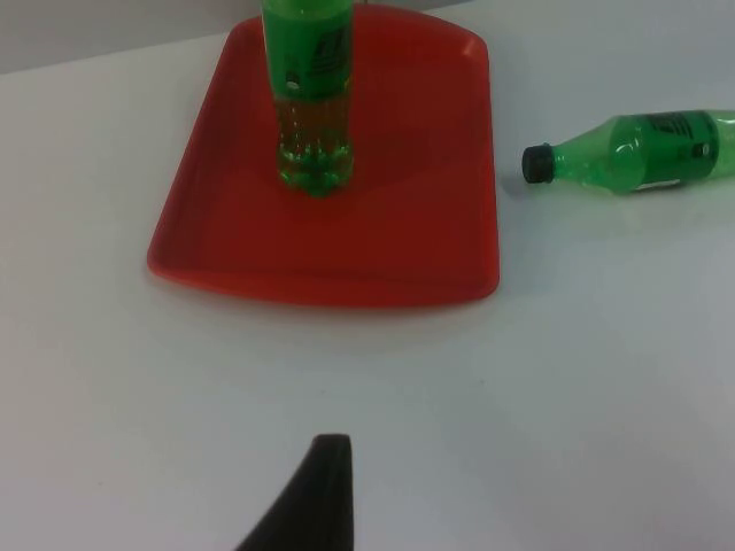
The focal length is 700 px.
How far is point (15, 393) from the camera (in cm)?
44.8
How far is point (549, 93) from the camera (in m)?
0.68
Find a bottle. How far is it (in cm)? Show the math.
Pixel: (636, 152)
Endpoints: (626, 115), (633, 191)
Size in the image = √((633 - 626)² + (191 - 115)²) = 76 px
Actual size ≈ 5.9 cm
Distance = focal length × actual size / size in the image = 700 × 5.9 / 76 = 54.3 cm
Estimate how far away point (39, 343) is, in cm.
47.2
